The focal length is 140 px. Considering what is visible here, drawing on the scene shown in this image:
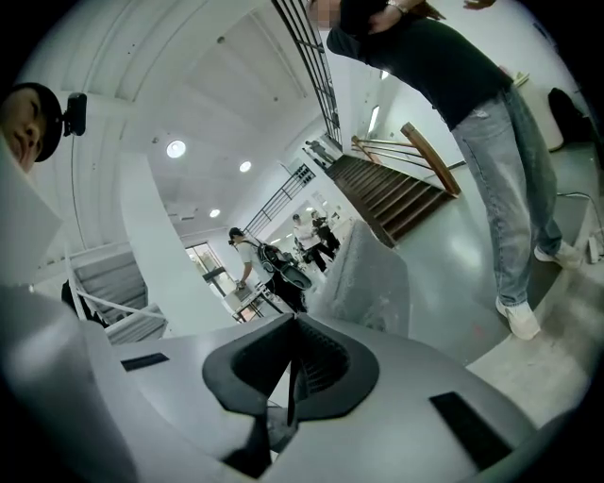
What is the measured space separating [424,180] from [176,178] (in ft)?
21.807

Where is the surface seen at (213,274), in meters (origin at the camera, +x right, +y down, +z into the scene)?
(-4.351, 1.439, 6.540)

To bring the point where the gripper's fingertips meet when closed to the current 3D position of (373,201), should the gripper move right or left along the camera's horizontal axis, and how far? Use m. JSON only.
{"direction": "right", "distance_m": 1.500}

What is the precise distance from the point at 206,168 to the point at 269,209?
316.4cm

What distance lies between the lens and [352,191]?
6.275 ft

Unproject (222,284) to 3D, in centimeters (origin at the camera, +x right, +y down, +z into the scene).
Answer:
(-392.7, 196.2, 660.2)

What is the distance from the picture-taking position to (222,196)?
5959mm

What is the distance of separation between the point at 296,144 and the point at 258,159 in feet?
5.956

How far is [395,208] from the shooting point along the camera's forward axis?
2201mm

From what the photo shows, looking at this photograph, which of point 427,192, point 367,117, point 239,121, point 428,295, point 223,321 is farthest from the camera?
point 239,121

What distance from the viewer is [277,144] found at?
5532mm

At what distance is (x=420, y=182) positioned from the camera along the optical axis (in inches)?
79.48

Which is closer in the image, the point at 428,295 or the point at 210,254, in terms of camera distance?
the point at 428,295

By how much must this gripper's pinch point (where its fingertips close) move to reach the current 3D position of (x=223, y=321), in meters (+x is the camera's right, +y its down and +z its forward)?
(-0.392, 0.339, 0.537)

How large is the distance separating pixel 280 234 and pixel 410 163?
553.5 centimetres

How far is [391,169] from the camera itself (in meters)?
2.755

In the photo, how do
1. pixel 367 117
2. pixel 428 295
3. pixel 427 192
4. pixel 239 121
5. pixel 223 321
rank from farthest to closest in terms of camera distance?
pixel 239 121 > pixel 367 117 > pixel 427 192 > pixel 428 295 > pixel 223 321

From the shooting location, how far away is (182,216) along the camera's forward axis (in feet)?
16.633

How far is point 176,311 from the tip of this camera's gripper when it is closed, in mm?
756

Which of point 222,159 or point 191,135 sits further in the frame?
point 222,159

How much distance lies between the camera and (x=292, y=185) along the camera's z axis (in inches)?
237.50

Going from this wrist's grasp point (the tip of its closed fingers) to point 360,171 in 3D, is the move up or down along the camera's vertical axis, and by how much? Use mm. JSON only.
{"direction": "up", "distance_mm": 2149}

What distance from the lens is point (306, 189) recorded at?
5767 millimetres

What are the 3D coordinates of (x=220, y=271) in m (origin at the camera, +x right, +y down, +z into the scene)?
(-4.153, 1.340, 6.865)

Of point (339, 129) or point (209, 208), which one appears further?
point (209, 208)

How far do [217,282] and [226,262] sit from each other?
1.135 m

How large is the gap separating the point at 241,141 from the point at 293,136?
8.202ft
